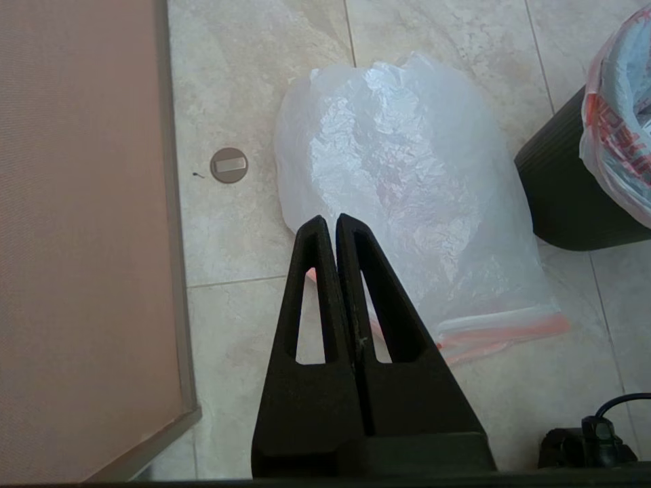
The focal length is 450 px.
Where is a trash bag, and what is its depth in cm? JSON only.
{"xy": [393, 158], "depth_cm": 53.9}
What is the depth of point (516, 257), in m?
0.611
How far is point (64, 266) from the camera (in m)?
0.354
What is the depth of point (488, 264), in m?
0.592
